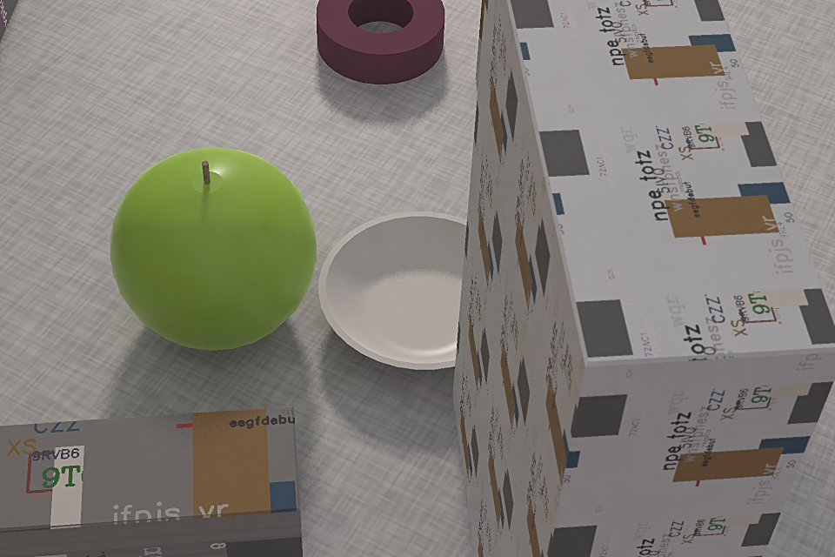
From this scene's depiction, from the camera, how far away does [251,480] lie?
52.8cm

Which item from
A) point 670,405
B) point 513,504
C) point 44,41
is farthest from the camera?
point 44,41

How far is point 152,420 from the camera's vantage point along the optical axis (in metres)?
0.54

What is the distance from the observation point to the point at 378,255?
63.8 centimetres

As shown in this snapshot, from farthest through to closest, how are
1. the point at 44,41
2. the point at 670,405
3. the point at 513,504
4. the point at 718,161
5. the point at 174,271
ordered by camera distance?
the point at 44,41 → the point at 174,271 → the point at 513,504 → the point at 718,161 → the point at 670,405

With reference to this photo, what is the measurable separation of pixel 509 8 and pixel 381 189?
27.6cm

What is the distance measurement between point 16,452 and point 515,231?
22.1cm

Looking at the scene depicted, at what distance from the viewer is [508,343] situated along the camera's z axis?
0.44 m

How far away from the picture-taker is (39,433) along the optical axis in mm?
538

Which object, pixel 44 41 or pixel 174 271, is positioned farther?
pixel 44 41

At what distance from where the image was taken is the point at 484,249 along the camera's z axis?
1.568ft

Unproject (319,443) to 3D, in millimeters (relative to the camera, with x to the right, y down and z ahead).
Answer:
(-38, 64, 583)

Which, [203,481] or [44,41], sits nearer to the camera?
[203,481]

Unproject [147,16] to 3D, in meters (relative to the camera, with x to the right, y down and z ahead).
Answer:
(-0.136, -0.132, 0.748)

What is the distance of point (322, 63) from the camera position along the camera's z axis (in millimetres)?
729

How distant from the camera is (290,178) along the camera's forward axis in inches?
26.65

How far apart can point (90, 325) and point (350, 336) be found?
11.1 cm

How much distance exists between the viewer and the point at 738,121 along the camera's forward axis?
376 millimetres

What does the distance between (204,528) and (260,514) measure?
0.068 feet

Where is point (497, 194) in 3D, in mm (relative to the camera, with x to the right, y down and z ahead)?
(24, -25, 442)

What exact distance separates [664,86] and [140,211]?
0.824 ft

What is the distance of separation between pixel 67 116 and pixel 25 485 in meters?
0.23
